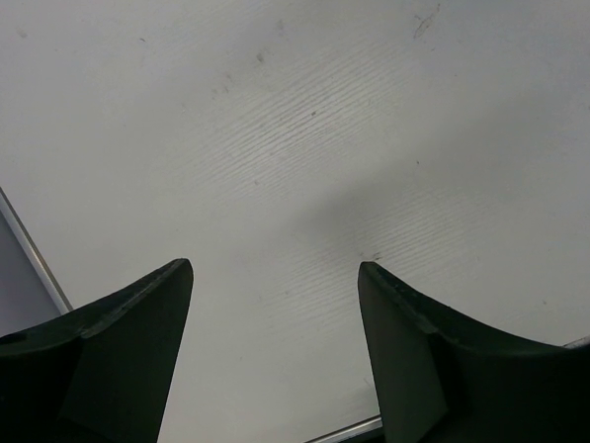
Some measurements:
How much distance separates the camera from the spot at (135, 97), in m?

about 0.332 m

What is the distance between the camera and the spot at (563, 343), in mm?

about 323 mm

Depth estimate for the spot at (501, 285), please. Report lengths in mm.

about 321 mm

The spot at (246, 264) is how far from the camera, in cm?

about 34.5 cm

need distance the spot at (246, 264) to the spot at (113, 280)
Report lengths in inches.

about 5.3 in

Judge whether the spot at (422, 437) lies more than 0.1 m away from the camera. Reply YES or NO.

NO

